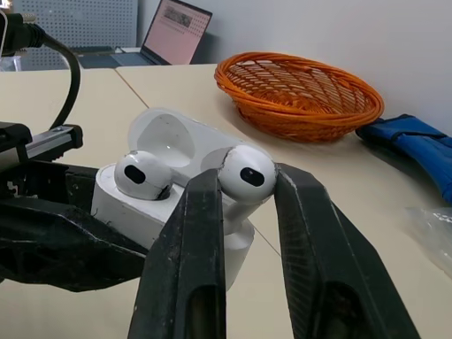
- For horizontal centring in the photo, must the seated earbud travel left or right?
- Right
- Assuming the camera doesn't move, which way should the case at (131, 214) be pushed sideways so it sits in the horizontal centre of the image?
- Right
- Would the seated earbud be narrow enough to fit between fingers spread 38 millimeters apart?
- Yes
